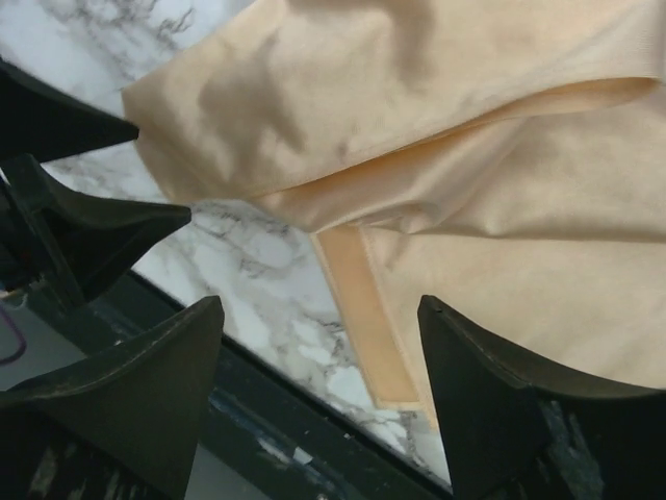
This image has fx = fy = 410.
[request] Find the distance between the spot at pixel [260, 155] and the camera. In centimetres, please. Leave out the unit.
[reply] 23.5
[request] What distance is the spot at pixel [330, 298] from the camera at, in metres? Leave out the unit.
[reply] 0.290
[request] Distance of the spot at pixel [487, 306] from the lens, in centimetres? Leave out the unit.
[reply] 24.8
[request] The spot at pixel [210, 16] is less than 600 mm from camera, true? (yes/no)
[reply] Yes.
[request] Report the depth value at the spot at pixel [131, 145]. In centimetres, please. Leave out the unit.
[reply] 32.0
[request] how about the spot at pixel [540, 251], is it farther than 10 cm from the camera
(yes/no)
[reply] Yes.
